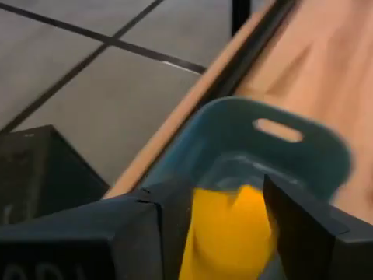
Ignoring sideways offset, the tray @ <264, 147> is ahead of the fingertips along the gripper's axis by 89 millimeters.
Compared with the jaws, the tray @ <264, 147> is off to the right.
